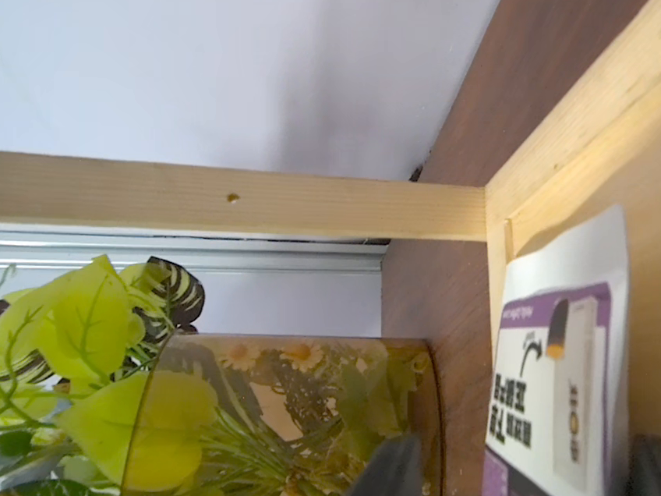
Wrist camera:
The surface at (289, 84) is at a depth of 44.2 cm.
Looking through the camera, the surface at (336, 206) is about 19.3 cm away.
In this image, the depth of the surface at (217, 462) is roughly 32.6 cm.
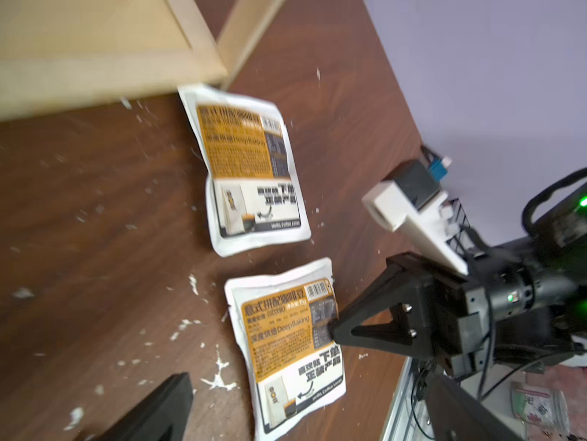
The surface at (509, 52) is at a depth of 38.0 cm.
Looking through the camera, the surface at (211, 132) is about 18.0 cm away.
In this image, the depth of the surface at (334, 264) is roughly 26.1 cm.
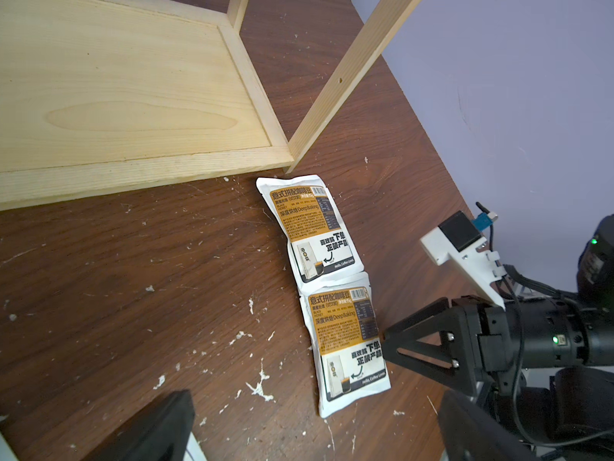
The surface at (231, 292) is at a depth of 22.7 cm.
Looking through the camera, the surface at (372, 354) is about 27.2 cm away.
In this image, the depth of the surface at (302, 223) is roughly 26.8 cm.
